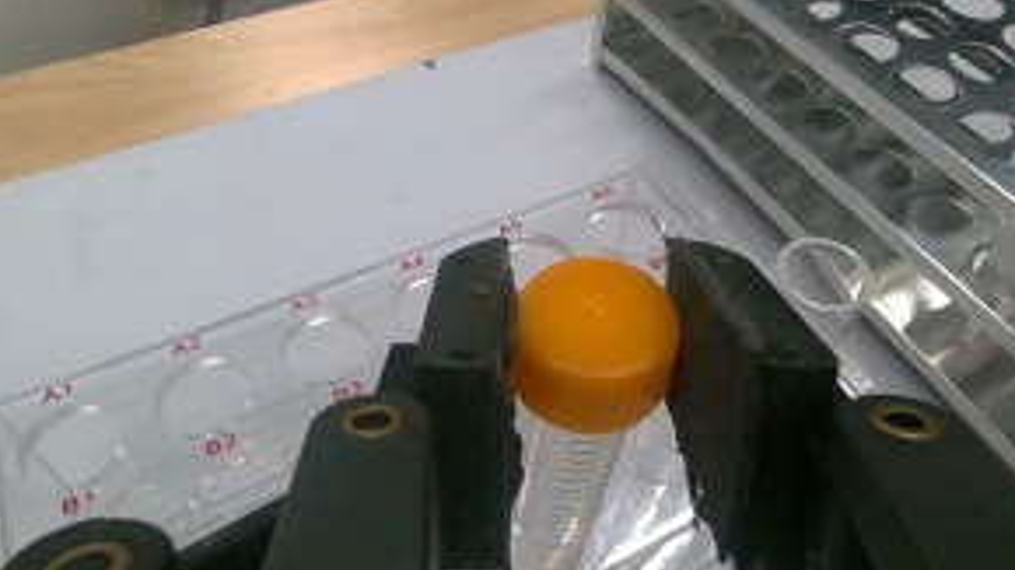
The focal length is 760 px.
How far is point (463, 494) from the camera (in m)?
0.075
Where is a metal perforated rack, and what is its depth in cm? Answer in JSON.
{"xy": [859, 54], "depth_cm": 21.7}
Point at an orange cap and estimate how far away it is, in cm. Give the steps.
Location: (596, 316)
Edge pixels: (595, 260), (595, 431)
Size in the image = 431 - 260 = 171 px
Physical size: about 2.0 cm
Depth = focal length * physical size / size in the image = 760 * 2.0 / 171 = 8.9 cm
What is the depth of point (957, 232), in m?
0.206
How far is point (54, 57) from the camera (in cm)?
146.7
